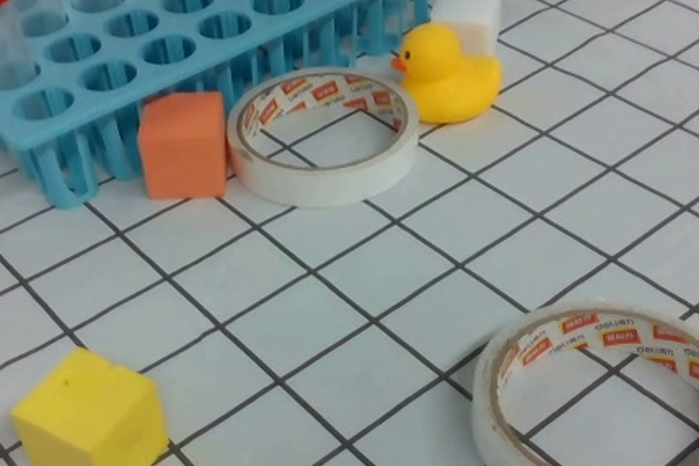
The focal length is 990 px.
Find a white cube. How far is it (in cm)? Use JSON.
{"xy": [468, 8], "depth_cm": 51.4}
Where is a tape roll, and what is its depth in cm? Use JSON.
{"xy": [305, 188], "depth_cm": 44.5}
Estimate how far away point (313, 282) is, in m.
0.414
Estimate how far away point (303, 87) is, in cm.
50.5
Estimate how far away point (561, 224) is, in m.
0.432
